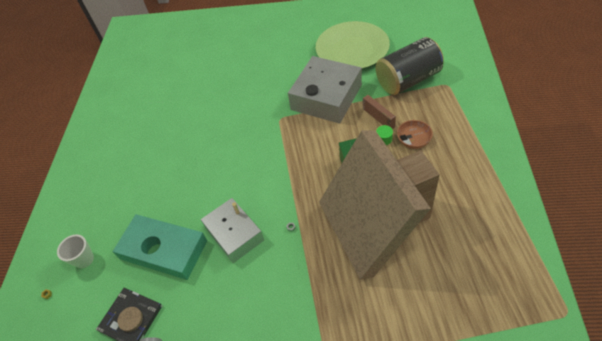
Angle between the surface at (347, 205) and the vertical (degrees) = 30
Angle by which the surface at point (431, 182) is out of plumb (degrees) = 1
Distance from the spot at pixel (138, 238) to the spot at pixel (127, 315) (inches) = 5
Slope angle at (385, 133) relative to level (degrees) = 0
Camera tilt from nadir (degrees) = 37
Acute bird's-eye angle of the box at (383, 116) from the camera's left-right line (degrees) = 53
